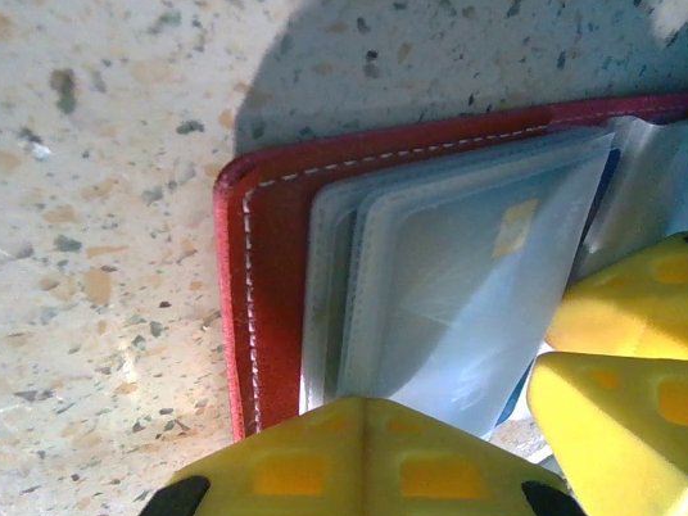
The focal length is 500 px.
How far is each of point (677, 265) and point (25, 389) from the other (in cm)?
12.7

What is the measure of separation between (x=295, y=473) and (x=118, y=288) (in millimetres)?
36

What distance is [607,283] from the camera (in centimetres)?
11.2

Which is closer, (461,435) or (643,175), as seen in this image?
(461,435)

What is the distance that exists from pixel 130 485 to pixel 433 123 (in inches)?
3.13

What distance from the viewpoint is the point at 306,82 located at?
6.0 centimetres

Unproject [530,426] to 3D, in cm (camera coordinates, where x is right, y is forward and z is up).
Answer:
(7.2, 19.0, -6.4)

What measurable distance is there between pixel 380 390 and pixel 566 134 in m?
0.057

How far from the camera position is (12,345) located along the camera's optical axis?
6.2 centimetres

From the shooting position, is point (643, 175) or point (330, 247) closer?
point (330, 247)

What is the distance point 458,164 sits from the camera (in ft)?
0.244

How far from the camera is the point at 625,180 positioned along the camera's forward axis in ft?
0.328

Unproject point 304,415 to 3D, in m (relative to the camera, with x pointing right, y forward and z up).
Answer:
(-0.006, 0.082, -0.026)

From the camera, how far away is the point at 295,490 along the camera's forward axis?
73mm

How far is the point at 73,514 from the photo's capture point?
0.280 ft

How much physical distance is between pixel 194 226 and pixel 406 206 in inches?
1.13

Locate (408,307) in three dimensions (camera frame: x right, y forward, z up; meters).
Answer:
(0.011, 0.083, -0.008)

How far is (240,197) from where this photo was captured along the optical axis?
6.1 centimetres

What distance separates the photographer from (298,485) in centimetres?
7.3

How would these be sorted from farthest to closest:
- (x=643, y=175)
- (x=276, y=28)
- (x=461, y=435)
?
(x=643, y=175)
(x=461, y=435)
(x=276, y=28)

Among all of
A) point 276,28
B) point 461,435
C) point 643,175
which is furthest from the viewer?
point 643,175

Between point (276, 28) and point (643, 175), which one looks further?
point (643, 175)

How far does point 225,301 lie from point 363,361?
0.088 feet
